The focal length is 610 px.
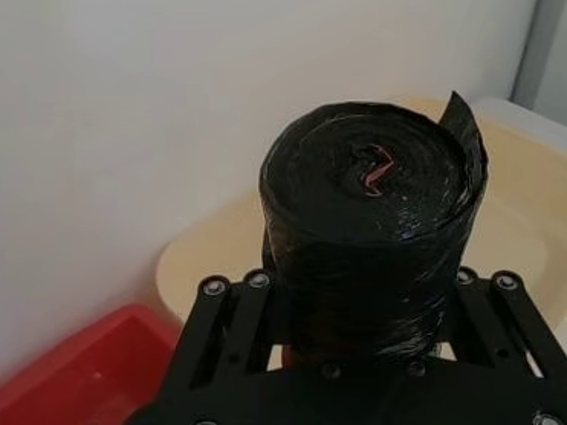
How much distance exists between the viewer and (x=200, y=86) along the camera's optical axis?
0.400 metres

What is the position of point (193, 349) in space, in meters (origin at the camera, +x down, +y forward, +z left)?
(0.030, 0.136, 0.019)

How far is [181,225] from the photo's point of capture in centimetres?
44.9

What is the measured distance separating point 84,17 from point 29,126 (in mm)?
63

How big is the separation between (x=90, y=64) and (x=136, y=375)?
211 millimetres

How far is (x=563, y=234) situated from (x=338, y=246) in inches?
20.01

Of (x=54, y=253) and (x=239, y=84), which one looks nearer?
(x=54, y=253)

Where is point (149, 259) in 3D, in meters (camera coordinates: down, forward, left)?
(0.032, 0.441, 0.094)

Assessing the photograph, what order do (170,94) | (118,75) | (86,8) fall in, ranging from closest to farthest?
(86,8) → (118,75) → (170,94)

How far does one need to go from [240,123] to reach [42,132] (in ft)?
0.494

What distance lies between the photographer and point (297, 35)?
446 millimetres

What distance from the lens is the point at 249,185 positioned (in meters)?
0.488

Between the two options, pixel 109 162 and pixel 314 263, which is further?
pixel 109 162

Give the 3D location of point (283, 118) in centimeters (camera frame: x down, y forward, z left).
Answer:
(-7.5, 48.1, -0.1)

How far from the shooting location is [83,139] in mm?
352

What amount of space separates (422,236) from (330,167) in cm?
2.5

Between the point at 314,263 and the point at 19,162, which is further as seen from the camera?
the point at 19,162

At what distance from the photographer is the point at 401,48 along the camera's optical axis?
0.568 meters

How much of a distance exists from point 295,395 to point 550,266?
0.484m

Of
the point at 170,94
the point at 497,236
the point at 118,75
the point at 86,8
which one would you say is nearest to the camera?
the point at 86,8

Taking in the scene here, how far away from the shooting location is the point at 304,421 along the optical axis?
10.5 cm

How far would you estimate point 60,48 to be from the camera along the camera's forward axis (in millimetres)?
316

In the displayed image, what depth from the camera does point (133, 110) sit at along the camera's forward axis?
36.9 centimetres
